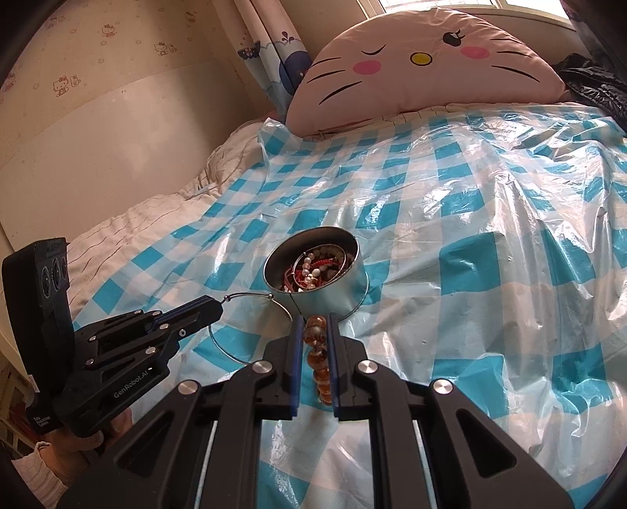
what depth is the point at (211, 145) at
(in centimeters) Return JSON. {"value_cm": 91.5}
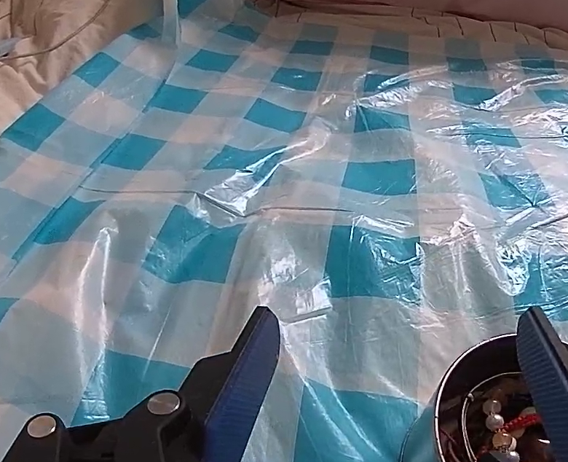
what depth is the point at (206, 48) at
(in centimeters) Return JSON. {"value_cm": 56.3}
